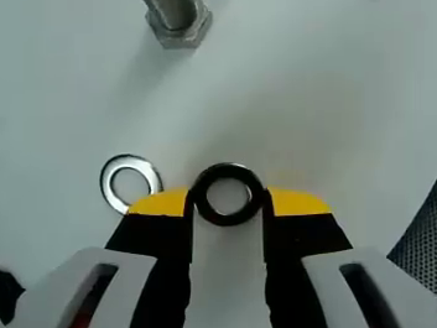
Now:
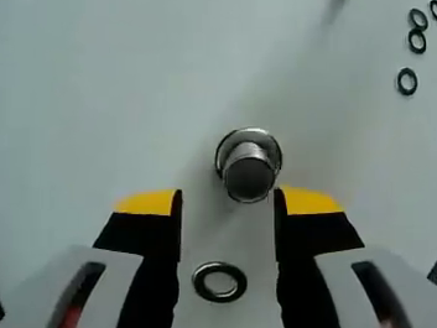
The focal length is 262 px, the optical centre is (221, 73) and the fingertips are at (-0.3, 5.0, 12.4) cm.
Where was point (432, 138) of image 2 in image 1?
[402, 49]
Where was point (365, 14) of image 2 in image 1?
out of view
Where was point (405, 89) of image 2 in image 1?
out of view
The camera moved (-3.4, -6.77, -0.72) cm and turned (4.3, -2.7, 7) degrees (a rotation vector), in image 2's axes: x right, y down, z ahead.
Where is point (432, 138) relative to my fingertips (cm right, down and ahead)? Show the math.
Same point in image 1: (402, 49)
Lens distortion: too large to triangulate
Estimated depth ≈ 14.2 cm
Right of the camera ≈ 15.6 cm
Down from the camera ≈ 4.8 cm
From the fingertips = (right, down, depth) - fingertips = (15.6, 4.8, 14.2) - (-0.3, 5.0, 12.4) = (15.9, -0.2, 1.8) cm
Between the fingers? no
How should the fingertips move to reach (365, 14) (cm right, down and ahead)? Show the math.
Same point in image 1: out of view, so can't triangulate
Estimated depth ≈ 16.5 cm
Right of the camera ≈ 10.4 cm
Down from the camera ≈ -4.2 cm
From the fingertips = (right, down, depth) - fingertips = (10.4, -4.2, 16.5) - (-0.3, 5.0, 12.4) = (10.7, -9.2, 4.1) cm
Between the fingers? no
